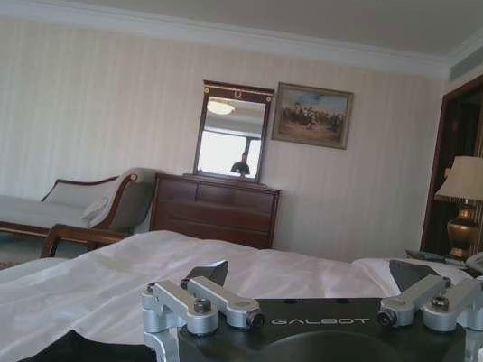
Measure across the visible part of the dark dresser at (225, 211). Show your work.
Actual size ≈ 108.8 cm
Edge pixels: (153, 201), (275, 218)
Apparent size = √((275 − 153)² + (218 − 201)²) = 123 px
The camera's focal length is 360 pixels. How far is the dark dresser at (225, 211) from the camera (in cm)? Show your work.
Depth = focal length × actual size ÷ apparent size = 360 × 108.8 ÷ 123 = 318.4 cm
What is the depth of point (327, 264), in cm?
160.7
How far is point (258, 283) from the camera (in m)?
1.168
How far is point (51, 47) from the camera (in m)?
3.548
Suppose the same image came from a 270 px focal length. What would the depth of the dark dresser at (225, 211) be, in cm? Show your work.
Depth = focal length × actual size ÷ apparent size = 270 × 108.8 ÷ 123 = 238.8 cm
